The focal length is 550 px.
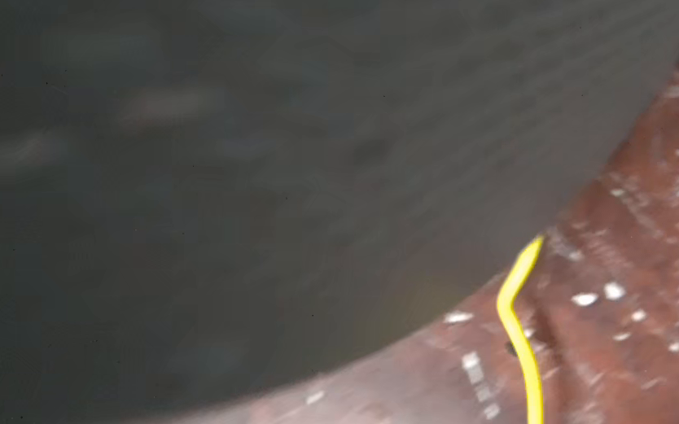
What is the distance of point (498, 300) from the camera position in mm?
112

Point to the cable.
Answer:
(536, 412)

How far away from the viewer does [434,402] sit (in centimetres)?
11.3

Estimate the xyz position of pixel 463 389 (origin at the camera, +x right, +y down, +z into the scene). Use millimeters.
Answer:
(26, 35, 111)

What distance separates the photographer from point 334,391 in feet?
0.409

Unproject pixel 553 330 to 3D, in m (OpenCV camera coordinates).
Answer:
(0.044, 0.023, 0.106)

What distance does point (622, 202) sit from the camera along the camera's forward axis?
106 mm

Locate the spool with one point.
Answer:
(151,97)

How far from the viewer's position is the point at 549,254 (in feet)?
0.361

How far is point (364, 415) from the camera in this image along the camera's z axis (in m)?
0.120

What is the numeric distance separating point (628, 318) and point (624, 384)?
0.013m

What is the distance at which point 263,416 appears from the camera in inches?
5.17

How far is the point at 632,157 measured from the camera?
0.107 meters

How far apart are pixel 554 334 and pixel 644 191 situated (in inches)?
1.34
